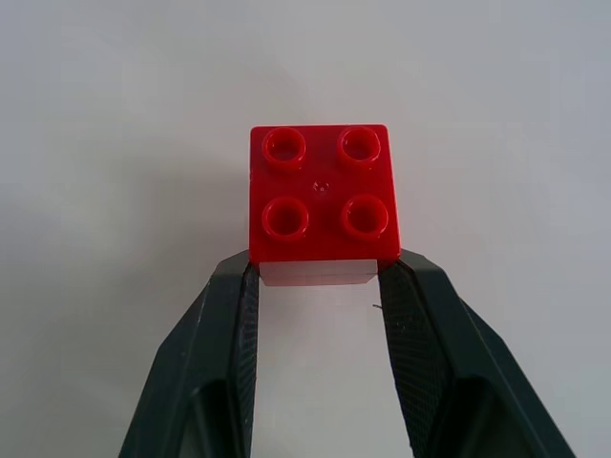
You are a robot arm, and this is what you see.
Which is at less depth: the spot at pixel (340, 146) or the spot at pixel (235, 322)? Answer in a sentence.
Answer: For the spot at pixel (340, 146) versus the spot at pixel (235, 322), closer to the camera is the spot at pixel (235, 322).
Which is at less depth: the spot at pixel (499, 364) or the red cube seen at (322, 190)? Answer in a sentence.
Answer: For the spot at pixel (499, 364) versus the red cube seen at (322, 190), closer to the camera is the spot at pixel (499, 364).
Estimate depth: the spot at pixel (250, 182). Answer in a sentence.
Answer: The estimated depth of the spot at pixel (250, 182) from the camera is 3.4 in.
